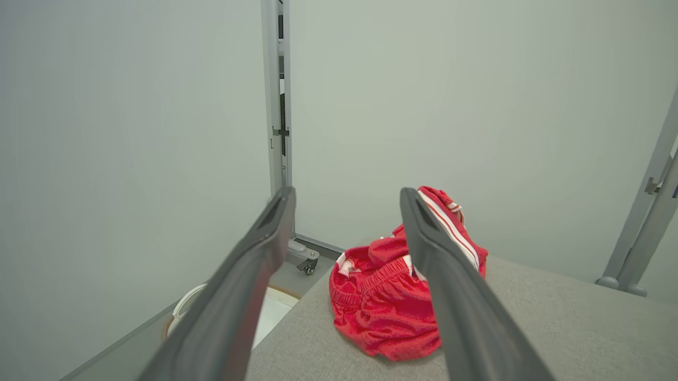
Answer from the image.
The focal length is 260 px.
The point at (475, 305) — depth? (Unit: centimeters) 6.1
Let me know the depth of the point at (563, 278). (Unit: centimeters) 41.8
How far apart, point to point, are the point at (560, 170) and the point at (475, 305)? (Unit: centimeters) 73.1
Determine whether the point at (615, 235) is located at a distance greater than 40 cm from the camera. Yes.
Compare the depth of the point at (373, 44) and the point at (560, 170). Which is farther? point at (373, 44)
